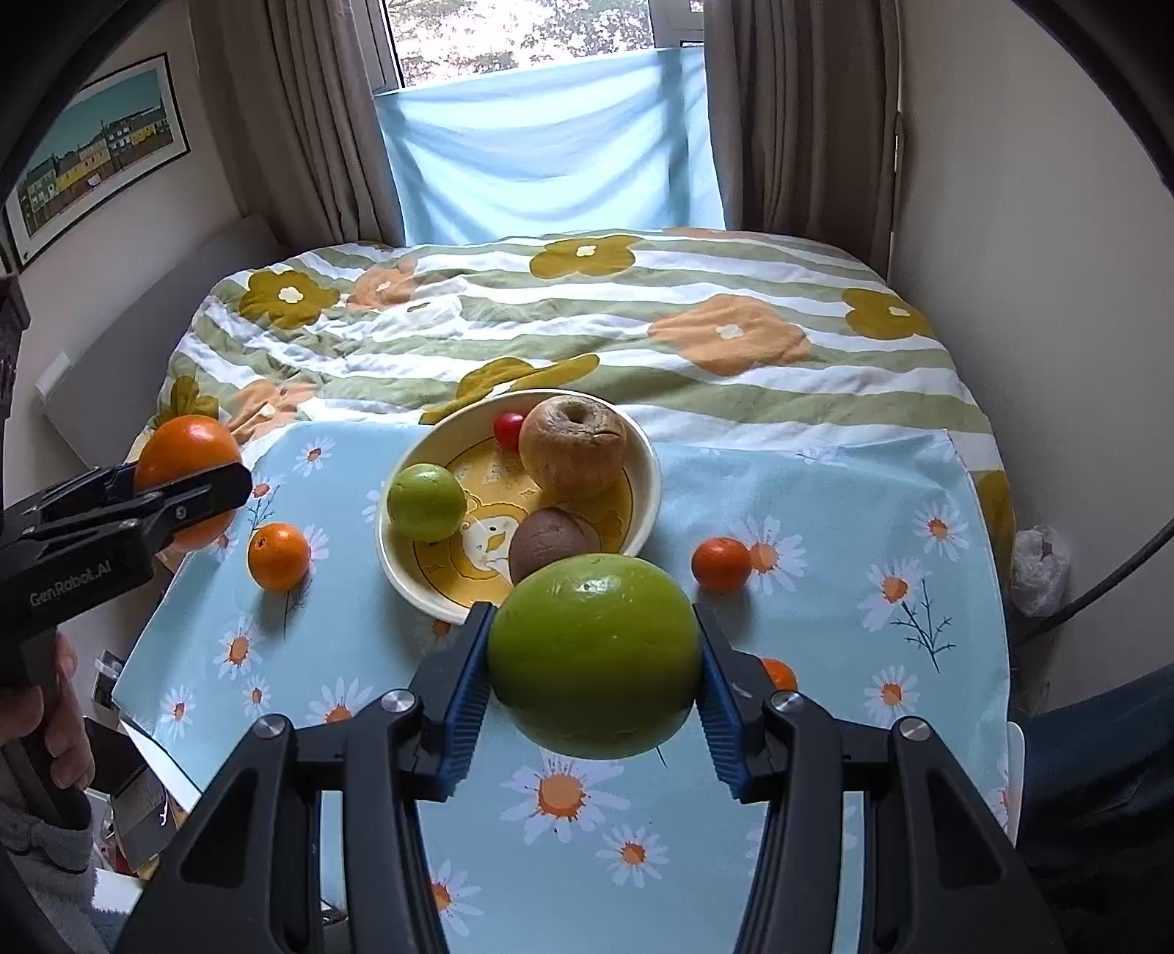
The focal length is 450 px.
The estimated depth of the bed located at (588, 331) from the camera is 78.9 cm.
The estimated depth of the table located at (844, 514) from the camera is 28.8 cm.
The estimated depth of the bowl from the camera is 29.5 cm.
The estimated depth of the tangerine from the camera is 25.1 cm.
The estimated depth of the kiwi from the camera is 25.4 cm.
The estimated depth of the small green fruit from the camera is 27.6 cm.
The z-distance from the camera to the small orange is 28.6 cm.
